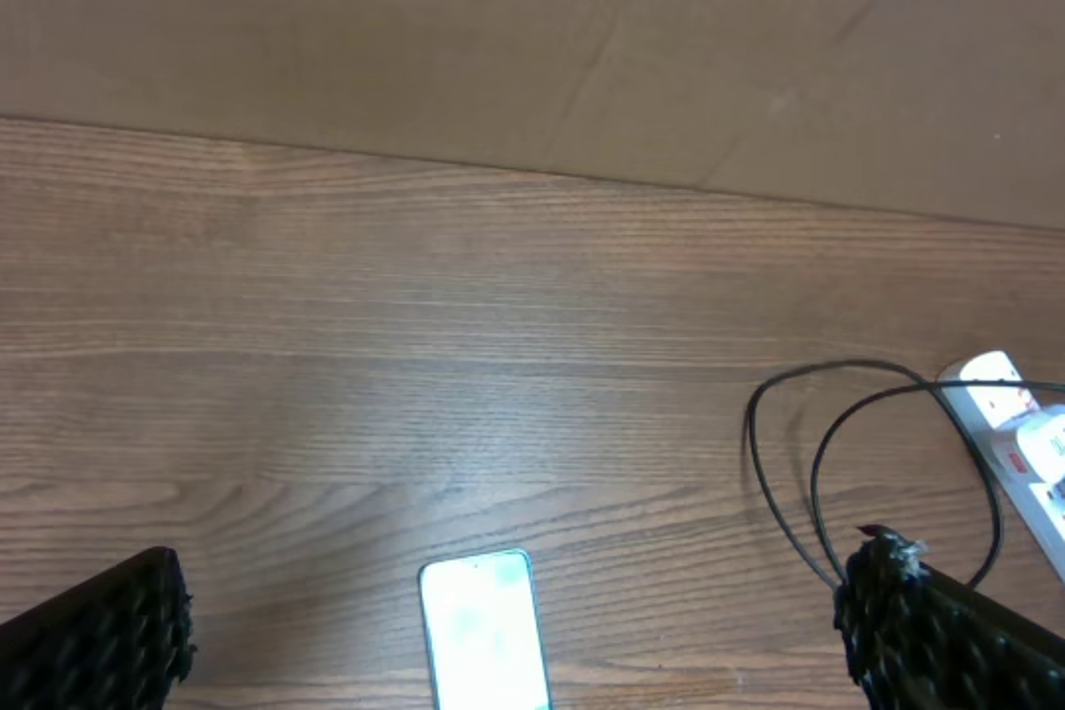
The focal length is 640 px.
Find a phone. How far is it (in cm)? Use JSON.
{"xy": [488, 667], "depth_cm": 42.2}
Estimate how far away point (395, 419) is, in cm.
45.7
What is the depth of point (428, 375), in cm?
47.0
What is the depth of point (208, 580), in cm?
40.5
